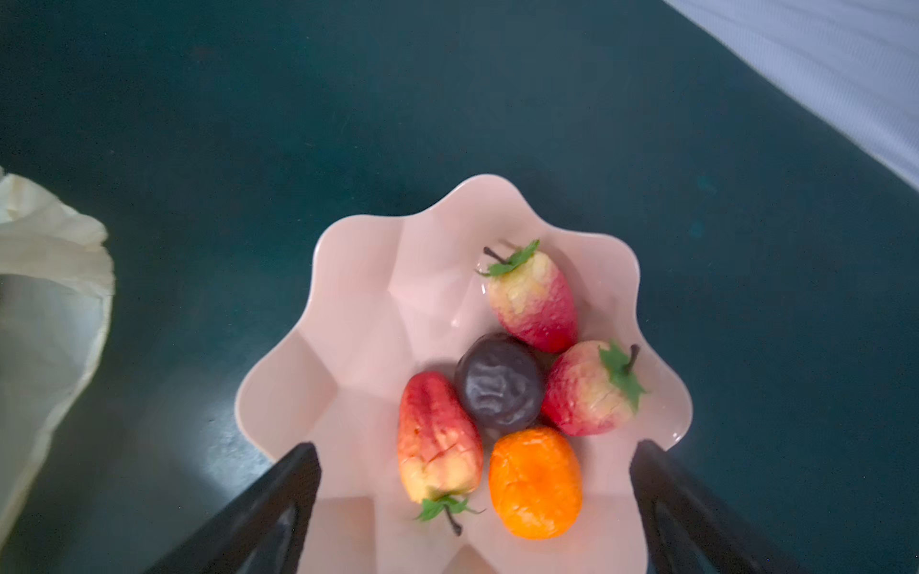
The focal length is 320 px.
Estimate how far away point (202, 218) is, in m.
0.25
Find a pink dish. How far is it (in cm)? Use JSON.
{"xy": [397, 314], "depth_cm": 24.0}
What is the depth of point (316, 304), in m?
0.20
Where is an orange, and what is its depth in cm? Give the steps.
Pixel: (534, 475)
Opposite edges: (491, 492), (580, 475)
Size in pixels = sqrt((580 - 491)^2 + (492 - 475)^2) = 91 px
Real size ≈ 5.8 cm
Distance = focal length * real size / size in pixels = 320 * 5.8 / 91 = 20.4 cm
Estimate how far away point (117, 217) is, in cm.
24.1
